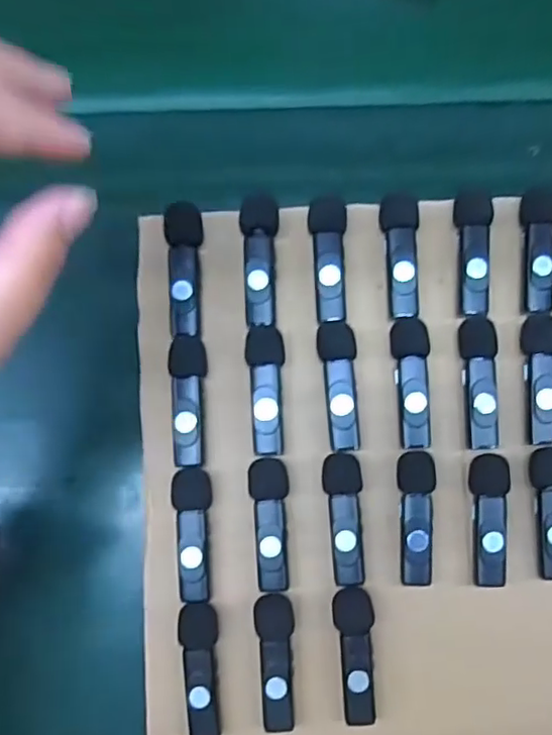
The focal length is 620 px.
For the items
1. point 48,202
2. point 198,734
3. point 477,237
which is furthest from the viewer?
point 477,237

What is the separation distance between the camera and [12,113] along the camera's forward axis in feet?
0.615

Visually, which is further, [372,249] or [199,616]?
[372,249]

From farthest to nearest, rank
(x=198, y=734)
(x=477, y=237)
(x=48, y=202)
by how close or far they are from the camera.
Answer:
(x=477, y=237) > (x=198, y=734) > (x=48, y=202)

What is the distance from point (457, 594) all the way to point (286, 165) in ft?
0.788

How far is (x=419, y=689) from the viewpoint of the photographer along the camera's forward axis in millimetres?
283

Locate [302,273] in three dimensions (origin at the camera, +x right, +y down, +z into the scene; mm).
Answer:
(14, -47, 326)

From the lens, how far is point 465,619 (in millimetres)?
289

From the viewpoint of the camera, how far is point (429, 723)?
0.278 metres

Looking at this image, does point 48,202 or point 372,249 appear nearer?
point 48,202

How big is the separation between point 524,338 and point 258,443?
0.145 metres

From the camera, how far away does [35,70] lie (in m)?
0.207

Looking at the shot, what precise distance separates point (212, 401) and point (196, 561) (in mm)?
82

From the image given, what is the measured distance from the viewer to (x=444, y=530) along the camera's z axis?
11.95 inches

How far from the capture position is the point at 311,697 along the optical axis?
284 millimetres

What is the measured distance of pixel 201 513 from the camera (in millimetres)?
303

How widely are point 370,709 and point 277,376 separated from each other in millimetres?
170

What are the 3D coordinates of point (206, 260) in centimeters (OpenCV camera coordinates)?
(-3.5, -5.3, 33.2)

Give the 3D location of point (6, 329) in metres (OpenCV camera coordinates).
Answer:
(-0.078, -0.010, 0.191)

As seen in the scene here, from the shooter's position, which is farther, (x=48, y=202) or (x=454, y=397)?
(x=454, y=397)

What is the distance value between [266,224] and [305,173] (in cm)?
3.6

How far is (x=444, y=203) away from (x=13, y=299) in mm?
219

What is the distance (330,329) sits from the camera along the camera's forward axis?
0.315 meters
